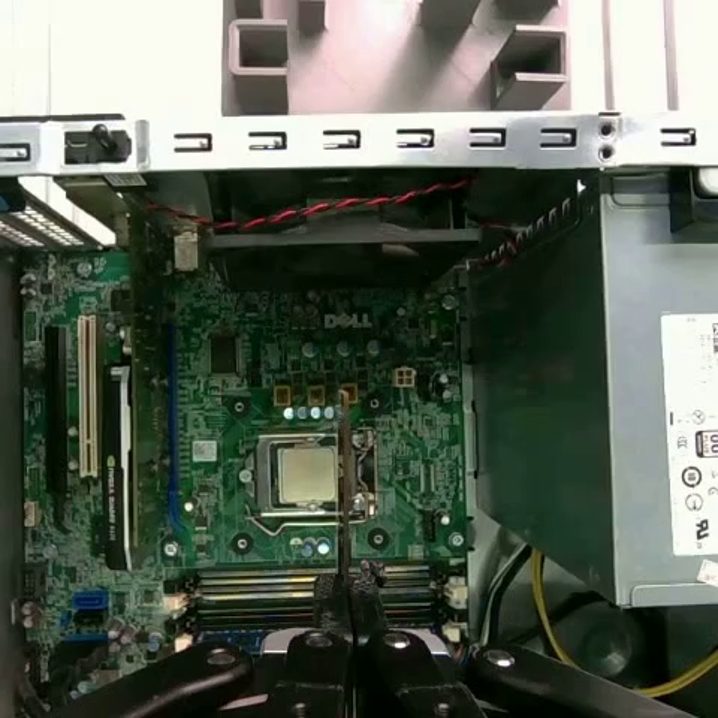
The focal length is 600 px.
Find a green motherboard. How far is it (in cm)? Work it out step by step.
Location: (186, 397)
Opposite edges: (24, 462), (464, 462)
Size in the image = 464 - 24 = 440 px
Real size ≈ 24.4 cm
Depth = focal length × real size / size in the image = 600 × 24.4 / 440 = 33.3 cm
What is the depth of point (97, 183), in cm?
22.5
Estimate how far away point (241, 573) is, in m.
0.327
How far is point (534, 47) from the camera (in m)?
0.320
